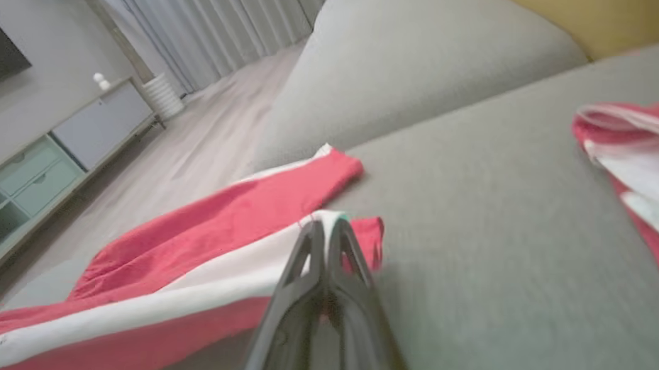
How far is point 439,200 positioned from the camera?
0.874 ft

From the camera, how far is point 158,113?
3.070m

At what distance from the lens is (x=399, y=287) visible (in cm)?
21.9

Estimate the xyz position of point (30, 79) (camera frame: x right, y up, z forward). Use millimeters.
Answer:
(-2088, 738, 2370)

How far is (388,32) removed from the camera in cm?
78.6

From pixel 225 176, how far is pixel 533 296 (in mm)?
1513

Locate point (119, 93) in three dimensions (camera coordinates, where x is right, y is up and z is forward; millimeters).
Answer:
(-1627, 712, 2690)

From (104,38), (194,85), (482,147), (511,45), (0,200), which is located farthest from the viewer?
(194,85)

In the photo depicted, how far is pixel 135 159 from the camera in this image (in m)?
2.658

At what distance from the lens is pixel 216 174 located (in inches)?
65.17

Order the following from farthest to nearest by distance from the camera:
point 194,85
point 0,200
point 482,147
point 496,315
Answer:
point 194,85
point 0,200
point 482,147
point 496,315

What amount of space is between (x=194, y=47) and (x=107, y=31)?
0.834 meters

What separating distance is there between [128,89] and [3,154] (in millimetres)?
1004

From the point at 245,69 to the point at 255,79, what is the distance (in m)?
0.767

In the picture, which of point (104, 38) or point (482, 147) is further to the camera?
point (104, 38)

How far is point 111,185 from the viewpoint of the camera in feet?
7.866

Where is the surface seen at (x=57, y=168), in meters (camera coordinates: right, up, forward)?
(-1.653, 0.103, 2.061)

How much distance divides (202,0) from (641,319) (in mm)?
4055

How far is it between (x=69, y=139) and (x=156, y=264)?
242.8 cm

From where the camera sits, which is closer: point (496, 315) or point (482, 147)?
point (496, 315)

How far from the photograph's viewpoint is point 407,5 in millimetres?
920

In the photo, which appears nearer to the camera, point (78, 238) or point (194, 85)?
point (78, 238)

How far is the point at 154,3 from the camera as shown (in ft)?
11.427
